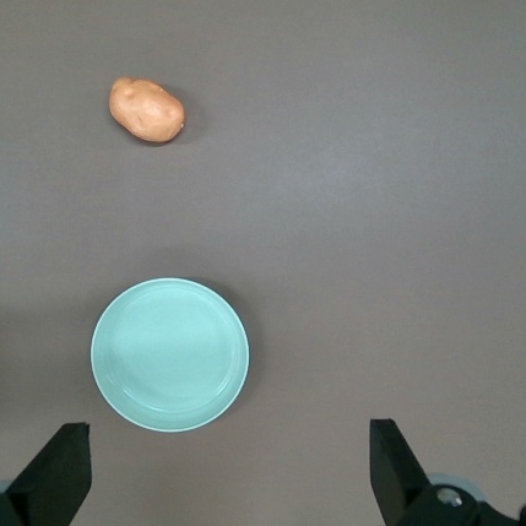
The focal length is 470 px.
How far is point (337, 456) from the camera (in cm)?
63.8
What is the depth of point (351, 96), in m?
0.607
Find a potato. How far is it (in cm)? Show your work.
Location: (146, 109)
Edges: (113, 85), (178, 134)
Span in pixels = sqrt((178 - 113)^2 + (134 - 85)^2) = 81 px
True span: about 9.1 cm
Depth = focal length * true span / span in pixels = 470 * 9.1 / 81 = 52.8 cm
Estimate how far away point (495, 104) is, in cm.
61.4
